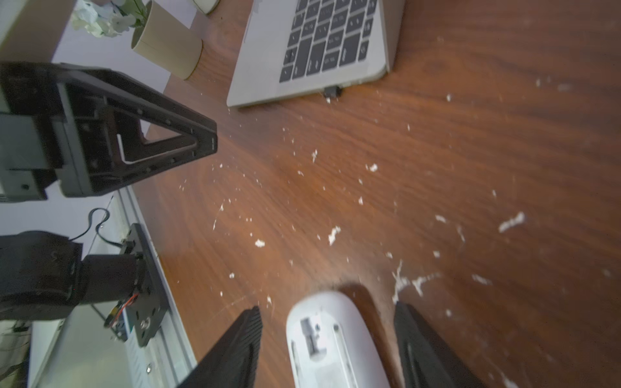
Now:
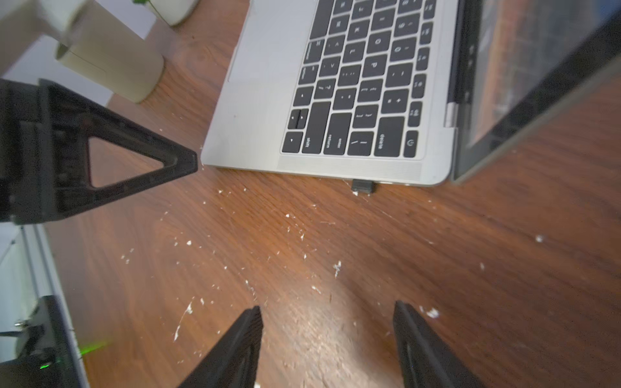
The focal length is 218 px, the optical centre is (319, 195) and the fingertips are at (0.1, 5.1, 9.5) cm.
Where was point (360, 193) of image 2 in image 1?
[331, 100]
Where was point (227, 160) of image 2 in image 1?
[243, 99]
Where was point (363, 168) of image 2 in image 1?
[331, 78]
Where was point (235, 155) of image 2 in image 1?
[249, 94]
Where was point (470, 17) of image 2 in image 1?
out of view
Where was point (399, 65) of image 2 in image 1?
out of view
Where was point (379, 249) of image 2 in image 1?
[342, 135]
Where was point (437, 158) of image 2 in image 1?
[378, 55]
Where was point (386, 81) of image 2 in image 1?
[350, 9]
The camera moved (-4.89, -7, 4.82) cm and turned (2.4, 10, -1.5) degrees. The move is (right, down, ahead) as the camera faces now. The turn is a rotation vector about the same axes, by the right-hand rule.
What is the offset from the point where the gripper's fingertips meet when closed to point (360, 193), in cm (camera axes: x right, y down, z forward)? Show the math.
Match in image 1: (331, 100)
Lens distortion: small, but non-square pixels can throw off triangulation
Estimated depth ≈ 14.8 cm
Right of the camera = (x - centre x) · depth / focal length = (360 - 319) · 14.8 / 218 = 2.8 cm
Down from the camera = (y - centre y) · depth / focal length = (193 - 195) · 14.8 / 218 = -0.1 cm
From the fingertips = (right, down, depth) - fingertips = (2.8, -0.1, 14.8) - (0.1, 5.1, 9.5) = (2.7, -5.2, 5.3) cm
Would the fingertips close on that exact spot? no
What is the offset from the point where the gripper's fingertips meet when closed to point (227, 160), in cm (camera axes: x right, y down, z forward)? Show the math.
Match in image 1: (243, 99)
Lens distortion: small, but non-square pixels can throw off triangulation
Estimated depth ≈ 20.0 cm
Right of the camera = (x - centre x) · depth / focal length = (227 - 319) · 20.0 / 218 = -8.4 cm
Down from the camera = (y - centre y) · depth / focal length = (160 - 195) · 20.0 / 218 = -3.2 cm
From the fingertips = (right, down, depth) - fingertips = (-8.4, -3.2, 20.0) - (0.1, 5.1, 9.5) = (-8.5, -8.3, 10.5) cm
Would the fingertips close on that exact spot? no
